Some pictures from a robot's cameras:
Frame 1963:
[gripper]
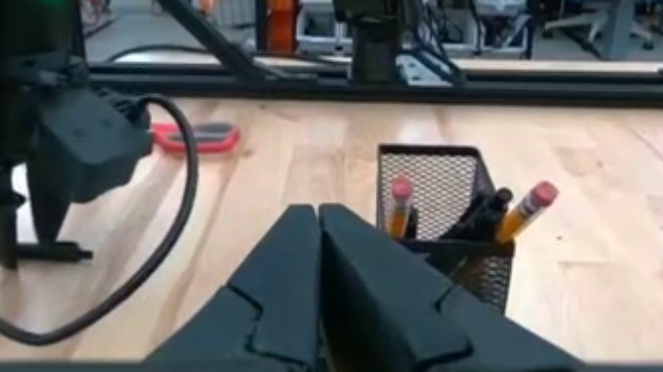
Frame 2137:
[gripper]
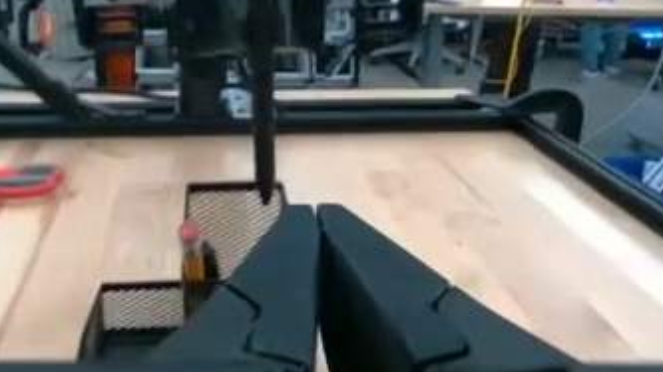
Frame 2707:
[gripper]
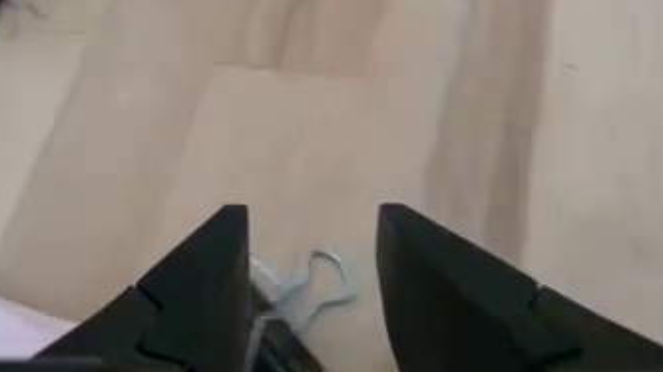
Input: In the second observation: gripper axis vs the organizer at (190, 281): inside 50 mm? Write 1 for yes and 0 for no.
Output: 0
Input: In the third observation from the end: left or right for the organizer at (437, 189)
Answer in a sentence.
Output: Relative to the gripper, the organizer at (437, 189) is on the right.
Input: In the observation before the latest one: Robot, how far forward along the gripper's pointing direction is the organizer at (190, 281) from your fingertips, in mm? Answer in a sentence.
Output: The approach-axis offset between the TCP and the organizer at (190, 281) is 128 mm.
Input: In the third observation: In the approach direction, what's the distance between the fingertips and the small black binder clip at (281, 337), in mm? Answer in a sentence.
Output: The approach depth from the fingertips to the small black binder clip at (281, 337) is about 29 mm.
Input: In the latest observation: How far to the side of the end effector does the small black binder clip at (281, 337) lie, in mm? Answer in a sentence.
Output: In the left-right direction, the small black binder clip at (281, 337) is displaced from the claw by 3 mm to the left.
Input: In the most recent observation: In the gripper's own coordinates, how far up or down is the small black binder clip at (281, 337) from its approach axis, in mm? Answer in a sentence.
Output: In the eye-in-hand camera, the up/down gap between the gripper's aim and the small black binder clip at (281, 337) is 46 mm down.
